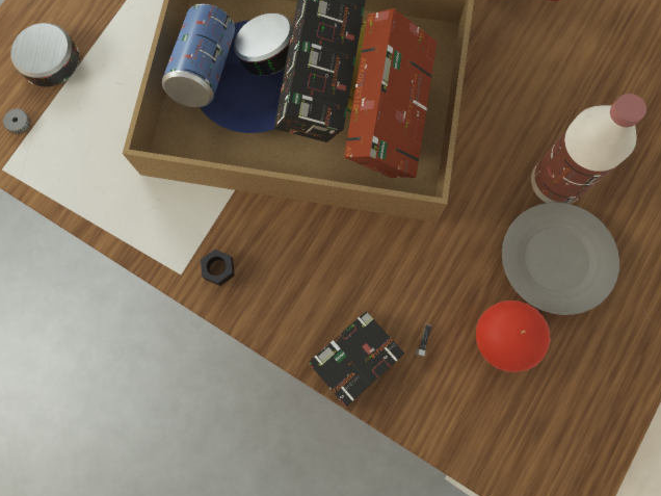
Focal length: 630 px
**Question:** What's the distance to the point at [244, 434] from the camera position? Answer in a sentence.
**Answer:** The point at [244, 434] is at a depth of 1.617 m.

**Question:** What's the camera's distance to the box at [391, 96]? Answer in a sentence.
**Answer:** The distance from the camera to the box at [391, 96] is 0.725 m.

**Question:** At what distance from the camera does the can at [199, 56] appear? Answer in a sentence.
**Answer:** The camera depth at the can at [199, 56] is 0.761 m.

**Question:** How far is the point at [179, 108] from me, looking through this camera? Answer in a sentence.
**Answer:** Along the camera's viewing axis, the point at [179, 108] is 0.854 m out.

**Question:** What's the camera depth reading for the point at [371, 7]? Answer in a sentence.
**Answer:** The point at [371, 7] is at a depth of 0.879 m.

**Question:** which is deeper the point at [87, 458] or the point at [490, 315]
Answer in a sentence.
**Answer:** Between the point at [87, 458] and the point at [490, 315], the greater distance from the camera belongs to the point at [87, 458].

